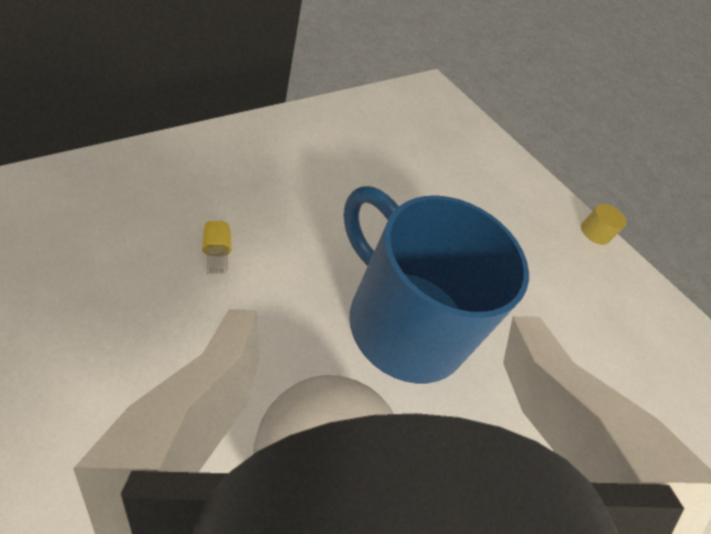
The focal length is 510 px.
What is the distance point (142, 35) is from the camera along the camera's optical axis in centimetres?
57.0

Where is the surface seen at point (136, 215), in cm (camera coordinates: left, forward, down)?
(13.7, 31.6, -3.2)

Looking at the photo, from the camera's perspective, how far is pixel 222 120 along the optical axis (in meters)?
0.39

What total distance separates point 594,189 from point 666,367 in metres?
1.75

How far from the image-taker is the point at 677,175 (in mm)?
2129

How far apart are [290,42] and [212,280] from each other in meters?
0.51

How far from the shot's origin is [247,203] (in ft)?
1.13

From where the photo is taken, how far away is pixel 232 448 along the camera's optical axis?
24.8cm

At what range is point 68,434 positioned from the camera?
0.766 ft

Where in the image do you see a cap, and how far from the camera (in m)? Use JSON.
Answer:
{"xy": [603, 224], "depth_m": 0.395}

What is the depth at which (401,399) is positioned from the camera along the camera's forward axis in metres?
0.29

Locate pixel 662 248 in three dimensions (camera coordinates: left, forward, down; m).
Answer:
(-1.087, 1.808, -0.064)

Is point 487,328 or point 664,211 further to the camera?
point 664,211

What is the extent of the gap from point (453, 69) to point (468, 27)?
0.43 meters

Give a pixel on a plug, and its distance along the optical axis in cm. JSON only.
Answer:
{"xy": [217, 246], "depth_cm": 30.2}

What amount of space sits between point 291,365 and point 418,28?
2385 mm

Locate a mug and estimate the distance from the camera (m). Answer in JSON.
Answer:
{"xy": [443, 268], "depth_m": 0.323}

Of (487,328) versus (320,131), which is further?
(320,131)

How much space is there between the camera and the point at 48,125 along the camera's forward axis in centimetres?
58.3
